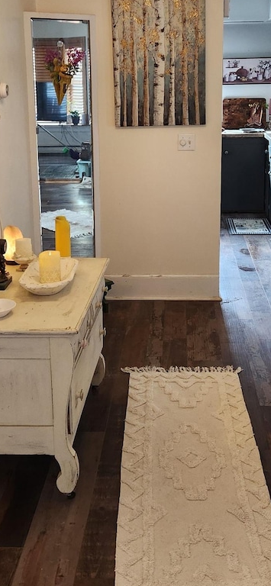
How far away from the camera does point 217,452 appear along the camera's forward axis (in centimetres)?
281

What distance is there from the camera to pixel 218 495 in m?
2.55

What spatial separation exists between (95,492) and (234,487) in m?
0.51

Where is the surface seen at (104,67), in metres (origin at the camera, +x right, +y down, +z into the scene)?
(-0.19, -1.44, 4.19)

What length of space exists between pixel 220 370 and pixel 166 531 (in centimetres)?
124

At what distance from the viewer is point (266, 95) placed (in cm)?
773

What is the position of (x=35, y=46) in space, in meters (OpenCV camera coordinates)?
(-0.60, -1.46, 3.88)

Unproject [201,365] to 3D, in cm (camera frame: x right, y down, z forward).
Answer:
(34, 37, 358)

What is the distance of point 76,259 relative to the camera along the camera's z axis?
2964mm

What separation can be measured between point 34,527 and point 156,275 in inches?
95.2

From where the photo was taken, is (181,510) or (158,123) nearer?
(181,510)

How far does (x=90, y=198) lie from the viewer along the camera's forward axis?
4359 millimetres

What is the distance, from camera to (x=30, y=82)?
3886 mm

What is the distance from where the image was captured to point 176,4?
4025 mm

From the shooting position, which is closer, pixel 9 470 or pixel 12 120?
pixel 9 470

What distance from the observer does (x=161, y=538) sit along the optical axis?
92.7 inches

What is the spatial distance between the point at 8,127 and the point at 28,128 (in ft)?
1.63

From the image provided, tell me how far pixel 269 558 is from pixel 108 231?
8.78 feet

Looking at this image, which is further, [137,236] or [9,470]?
[137,236]

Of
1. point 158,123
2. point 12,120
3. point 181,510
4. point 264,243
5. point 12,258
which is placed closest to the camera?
point 181,510

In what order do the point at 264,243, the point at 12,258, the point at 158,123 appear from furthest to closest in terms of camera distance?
1. the point at 264,243
2. the point at 158,123
3. the point at 12,258

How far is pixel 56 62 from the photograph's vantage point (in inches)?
156

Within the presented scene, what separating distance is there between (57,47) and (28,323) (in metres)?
2.27
